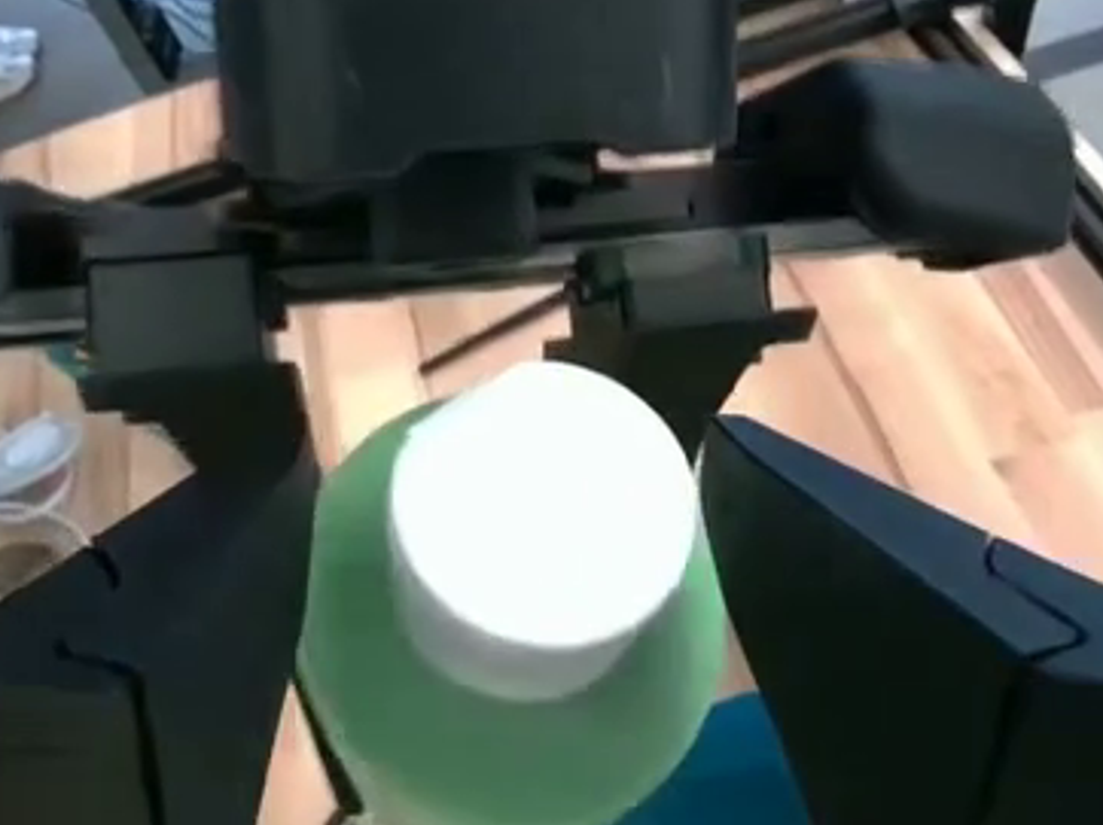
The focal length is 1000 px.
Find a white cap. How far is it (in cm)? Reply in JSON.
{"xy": [540, 491], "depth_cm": 8.6}
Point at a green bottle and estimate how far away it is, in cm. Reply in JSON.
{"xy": [513, 640], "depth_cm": 8.1}
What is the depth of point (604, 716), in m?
0.091
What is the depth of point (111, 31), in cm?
168.2
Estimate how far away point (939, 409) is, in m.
0.482
